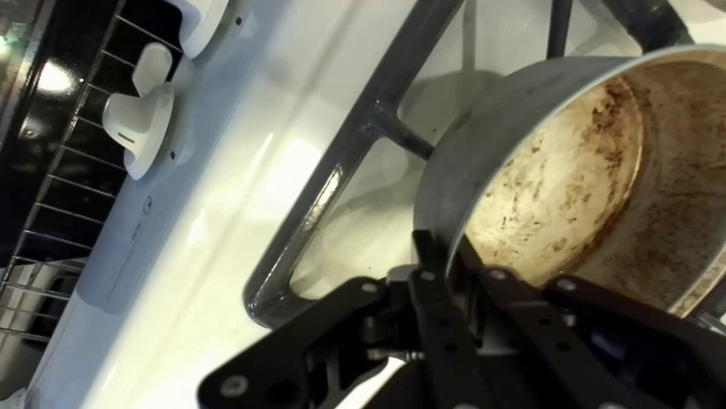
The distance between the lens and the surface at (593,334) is 11cm.
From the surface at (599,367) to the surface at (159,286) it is 20cm.
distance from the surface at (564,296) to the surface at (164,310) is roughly 19cm
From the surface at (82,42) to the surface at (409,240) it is 40cm.
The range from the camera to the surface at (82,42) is 42cm.
